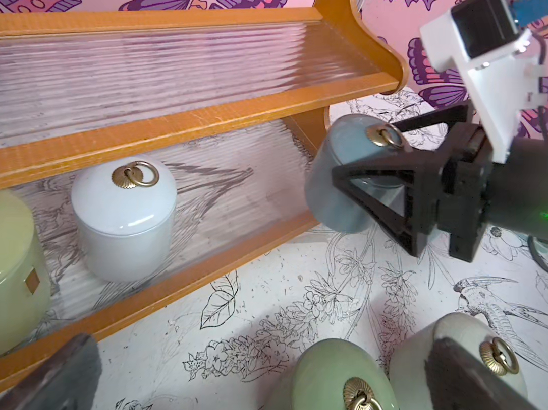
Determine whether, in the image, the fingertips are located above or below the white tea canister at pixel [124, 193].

Below

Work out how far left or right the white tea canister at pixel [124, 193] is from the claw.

Left by 10.1 cm

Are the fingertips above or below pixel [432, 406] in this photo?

Above

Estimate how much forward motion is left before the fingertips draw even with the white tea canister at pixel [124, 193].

14.6 cm

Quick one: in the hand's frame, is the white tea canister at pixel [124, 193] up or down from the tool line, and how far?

Down by 4.0 cm

